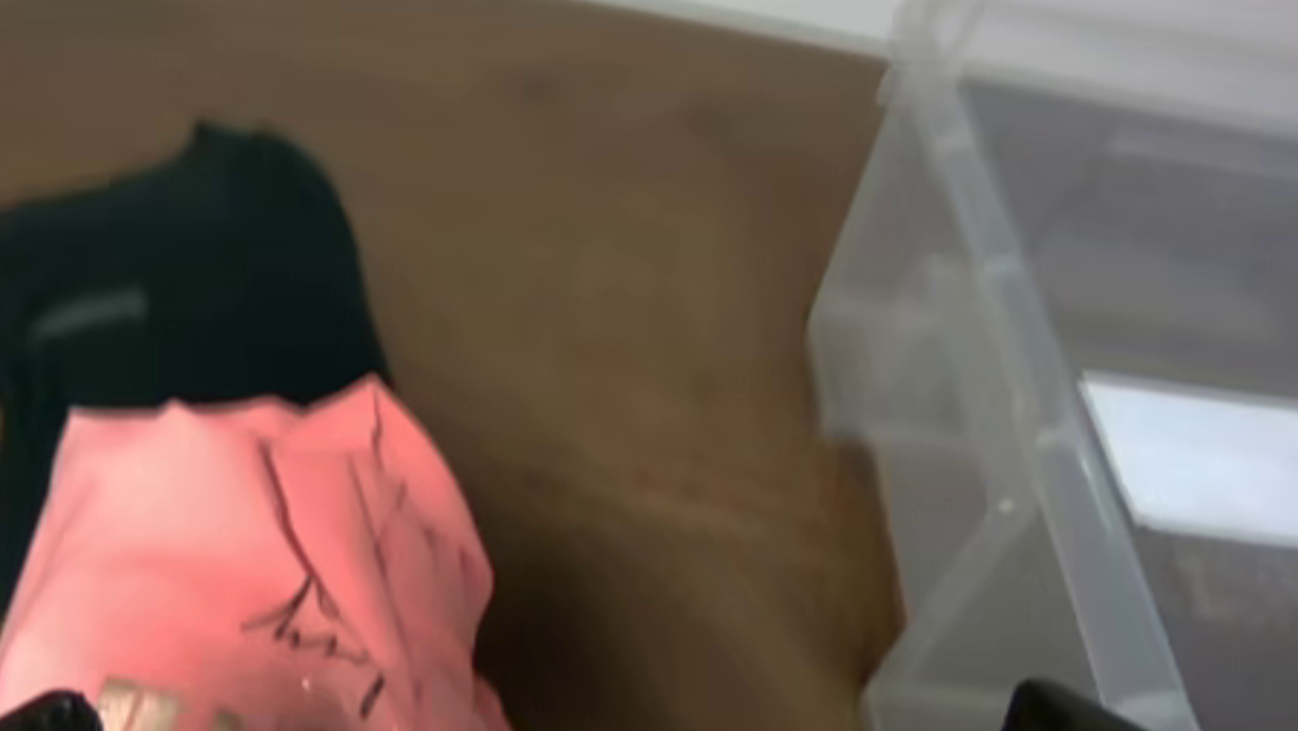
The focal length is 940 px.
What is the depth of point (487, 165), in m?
0.43
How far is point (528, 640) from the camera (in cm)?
28.9
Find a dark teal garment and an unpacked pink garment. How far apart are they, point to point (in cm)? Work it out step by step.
Dark teal garment: at (162, 286), depth ≈ 31.4 cm
Unpacked pink garment: at (251, 600), depth ≈ 22.3 cm
Difference across the image ≈ 10.4 cm
Depth difference = 31.4 - 22.3 = 9.1 cm
Straight-line distance = sqrt(difference across the image^2 + depth difference^2) = sqrt(10.4^2 + 9.1^2) = 13.8 cm
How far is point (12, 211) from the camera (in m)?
0.33
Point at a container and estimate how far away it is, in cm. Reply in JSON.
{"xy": [1129, 315], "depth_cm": 39.7}
